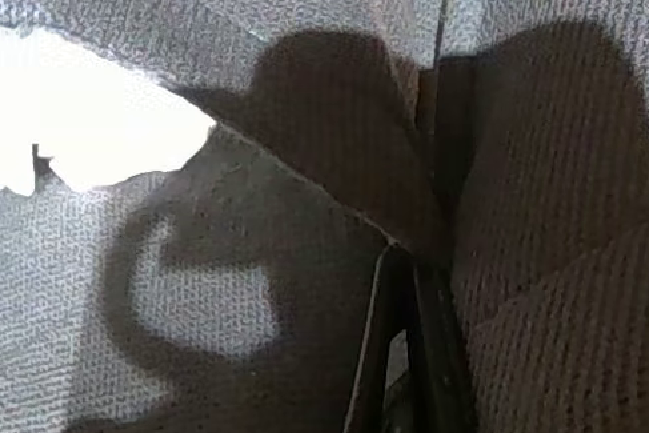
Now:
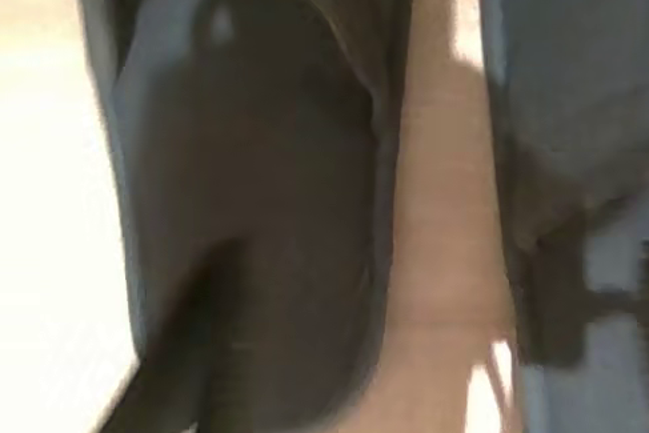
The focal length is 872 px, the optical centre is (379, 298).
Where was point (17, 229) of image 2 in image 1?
out of view
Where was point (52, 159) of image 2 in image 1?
out of view
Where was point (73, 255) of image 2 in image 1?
out of view
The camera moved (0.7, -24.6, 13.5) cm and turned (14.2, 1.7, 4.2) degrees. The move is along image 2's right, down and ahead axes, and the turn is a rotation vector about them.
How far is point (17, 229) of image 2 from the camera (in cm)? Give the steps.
In image 1: out of view, so can't triangulate
Depth ≈ 26.7 cm
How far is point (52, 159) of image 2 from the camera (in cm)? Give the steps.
In image 1: out of view, so can't triangulate
Depth ≈ 26.4 cm
